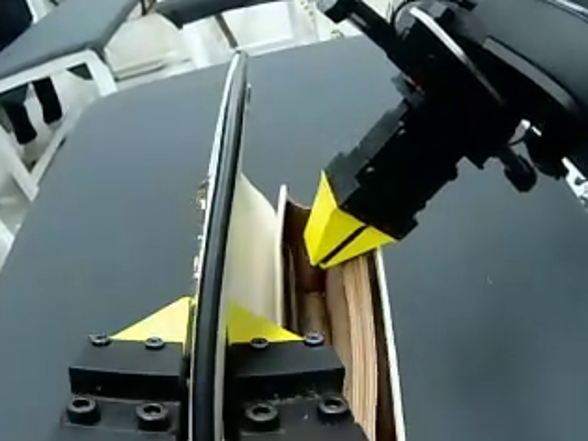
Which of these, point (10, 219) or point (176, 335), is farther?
point (10, 219)

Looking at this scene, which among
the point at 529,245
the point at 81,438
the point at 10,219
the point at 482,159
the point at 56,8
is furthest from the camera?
the point at 56,8

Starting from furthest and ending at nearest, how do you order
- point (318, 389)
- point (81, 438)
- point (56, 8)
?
1. point (56, 8)
2. point (318, 389)
3. point (81, 438)

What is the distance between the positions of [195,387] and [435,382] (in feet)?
0.841

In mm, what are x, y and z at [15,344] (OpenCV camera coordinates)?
(-285, 148, 334)

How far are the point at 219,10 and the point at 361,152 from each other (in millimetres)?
1401

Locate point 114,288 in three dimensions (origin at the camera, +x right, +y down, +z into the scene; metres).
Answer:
(-0.183, 0.076, 0.380)

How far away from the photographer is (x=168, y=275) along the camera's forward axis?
38.7 centimetres

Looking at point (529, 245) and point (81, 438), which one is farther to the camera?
point (529, 245)

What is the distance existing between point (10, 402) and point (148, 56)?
3.332 meters

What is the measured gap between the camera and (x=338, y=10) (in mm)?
118

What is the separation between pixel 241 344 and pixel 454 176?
0.131 metres

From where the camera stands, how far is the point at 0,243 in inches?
40.36

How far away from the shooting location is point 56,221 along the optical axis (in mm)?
467

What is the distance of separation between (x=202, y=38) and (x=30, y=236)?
127.5 centimetres

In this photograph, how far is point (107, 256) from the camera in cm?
41.3

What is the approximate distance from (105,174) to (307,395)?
0.535m

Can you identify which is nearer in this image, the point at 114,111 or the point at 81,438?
the point at 81,438

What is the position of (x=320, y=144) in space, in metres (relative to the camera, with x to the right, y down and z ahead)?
(0.035, -0.095, 0.499)

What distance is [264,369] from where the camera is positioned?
8.3 centimetres

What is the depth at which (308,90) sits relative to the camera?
599 mm

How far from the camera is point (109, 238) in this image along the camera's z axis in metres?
0.434

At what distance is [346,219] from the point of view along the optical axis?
0.593 feet
